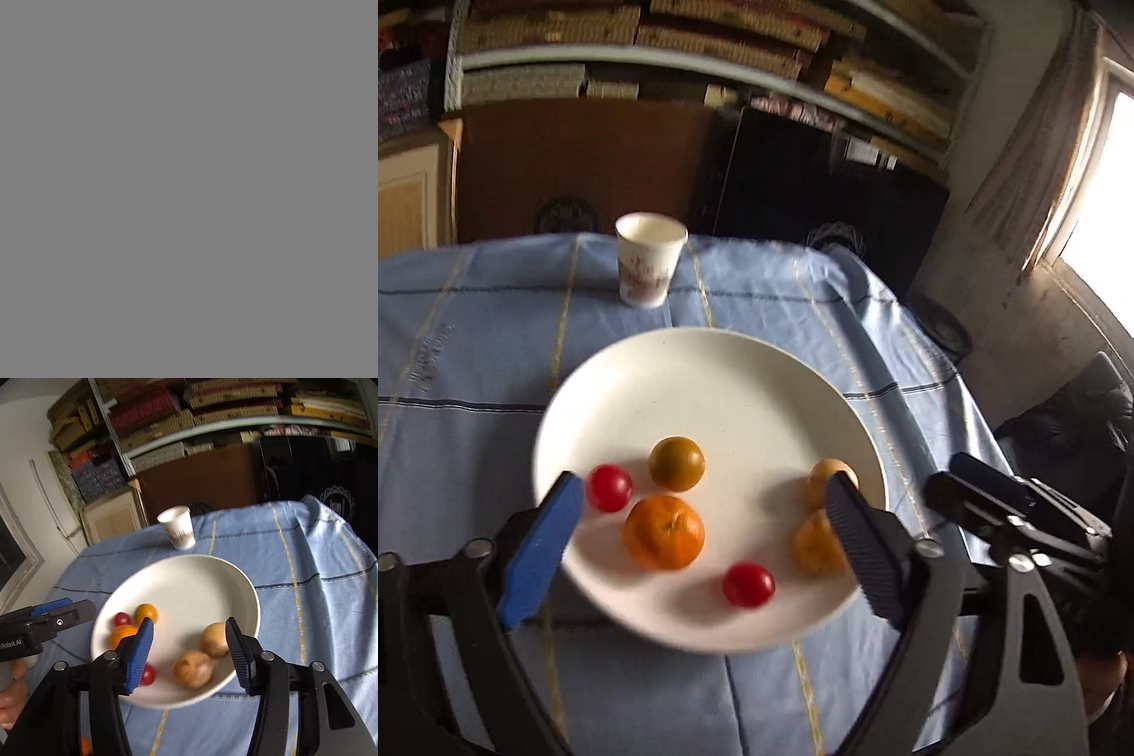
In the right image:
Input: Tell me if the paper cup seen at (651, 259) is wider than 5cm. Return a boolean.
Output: True
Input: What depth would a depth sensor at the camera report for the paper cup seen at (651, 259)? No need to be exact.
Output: About 33cm
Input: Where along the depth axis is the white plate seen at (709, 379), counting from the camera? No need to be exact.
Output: About 31cm
